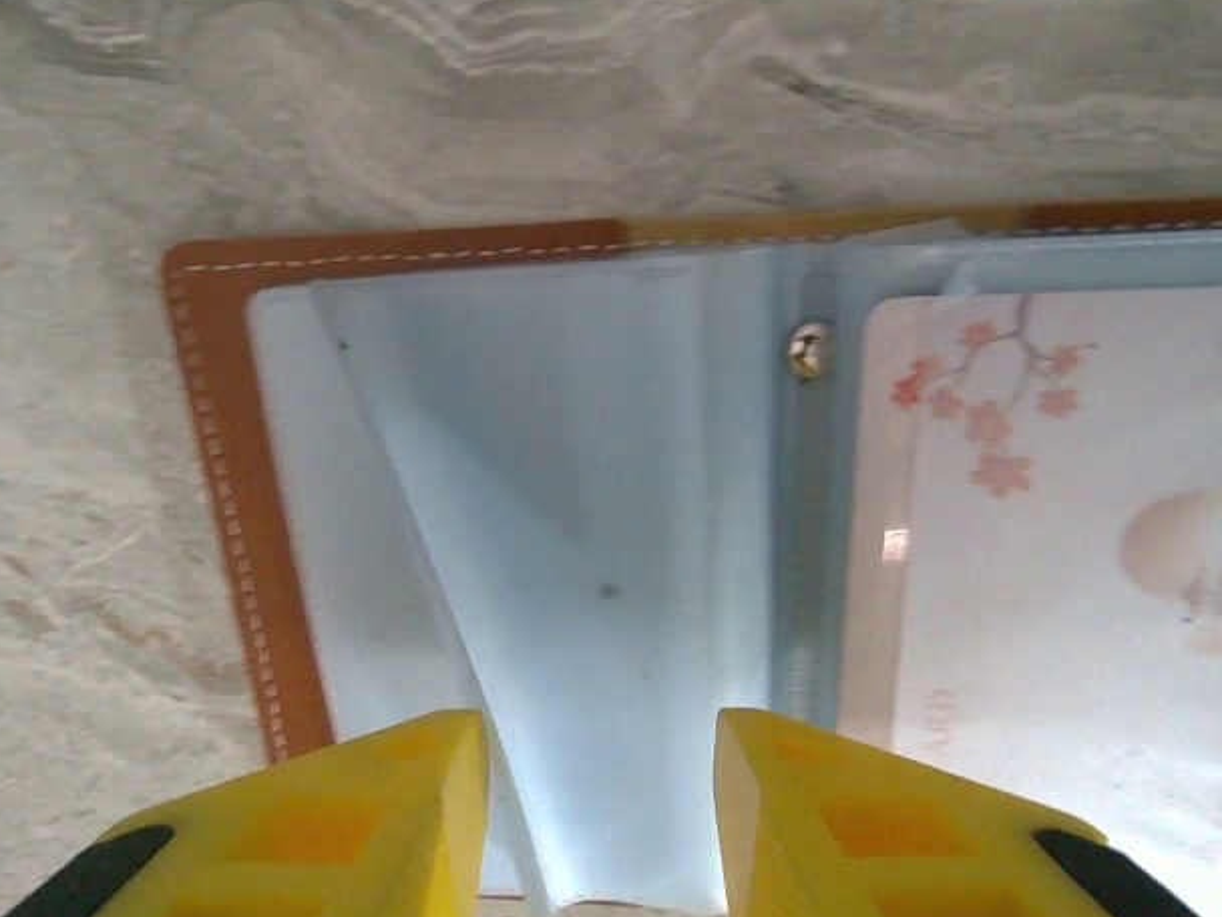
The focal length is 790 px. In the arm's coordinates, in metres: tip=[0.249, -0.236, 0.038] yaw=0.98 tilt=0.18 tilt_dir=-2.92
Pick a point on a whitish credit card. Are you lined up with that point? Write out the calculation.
Whitish credit card: pixel (1062, 576)
Going straight down, the gripper lands at: (617, 662)
Error right in the picture ≈ 0.051 m
Error up in the picture ≈ 0.021 m
Picture right, in the arm's axes = (cos(yaw), sin(yaw)) = (cos(0.98), sin(0.98)) = (0.557, 0.830)
Picture up, in the arm's axes = (-sin(yaw), cos(yaw)) = (-0.830, 0.557)
Move = error right · picture right + error up · picture up = 0.051 · (0.557, 0.830) + 0.021 · (-0.830, 0.557) = (0.011, 0.054) m
Goal = tip + move = (0.249, -0.236) + (0.011, 0.054) = (0.260, -0.182) m
Length of the move = √(0.011² + 0.054²) = 0.055 m
Lined up (within 0.02 m)? 0.055 ≥ 0.02, so no
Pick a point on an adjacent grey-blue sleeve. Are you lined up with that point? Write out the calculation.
Adjacent grey-blue sleeve: pixel (579, 535)
Going straight down, the gripper lands at: (617, 662)
Error right in the picture ≈ -0.006 m
Error up in the picture ≈ 0.019 m
Picture right, in the arm's axes = (cos(yaw), sin(yaw)) = (cos(0.98), sin(0.98)) = (0.557, 0.830)
Picture up, in the arm's axes = (-sin(yaw), cos(yaw)) = (-0.830, 0.557)
Move = error right · picture right + error up · picture up = -0.006 · (0.557, 0.830) + 0.019 · (-0.830, 0.557) = (-0.019, 0.006) m
Goal = tip + move = (0.249, -0.236) + (-0.019, 0.006) = (0.230, -0.230) m
Length of the move = √((-0.019)² + 0.006²) = 0.01992 m
Lined up (within 0.02 m)? 0.01992 < 0.02, so yes
